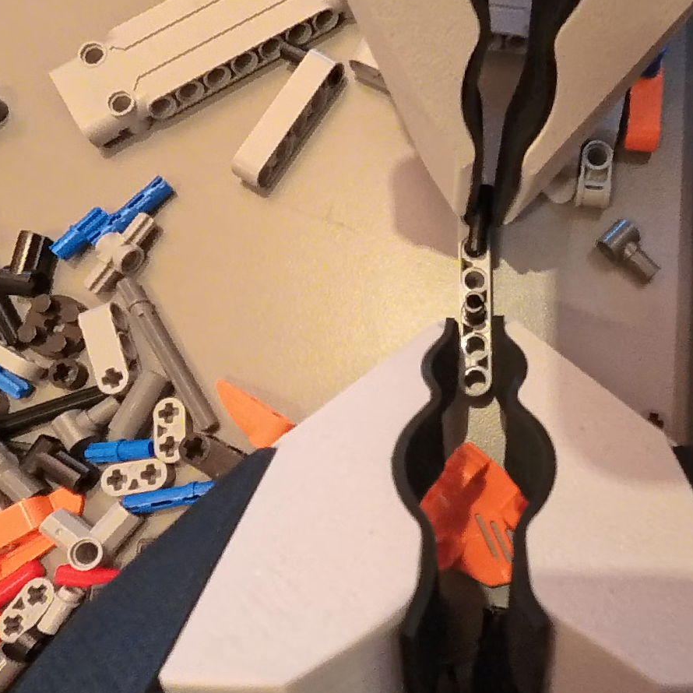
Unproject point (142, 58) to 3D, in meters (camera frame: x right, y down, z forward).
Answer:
(-0.049, -0.072, 0.181)

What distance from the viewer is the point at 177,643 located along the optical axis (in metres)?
0.070

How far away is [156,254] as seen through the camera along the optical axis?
0.176 meters

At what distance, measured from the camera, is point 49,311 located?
0.174 m

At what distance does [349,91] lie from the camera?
17.6cm

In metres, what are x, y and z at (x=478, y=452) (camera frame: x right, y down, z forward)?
(0.031, 0.025, 0.140)

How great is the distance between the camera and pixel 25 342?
0.172 metres

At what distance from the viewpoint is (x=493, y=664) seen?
0.131 m

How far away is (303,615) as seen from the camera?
0.231 ft

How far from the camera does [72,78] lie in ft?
0.602

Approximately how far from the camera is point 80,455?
0.538 ft
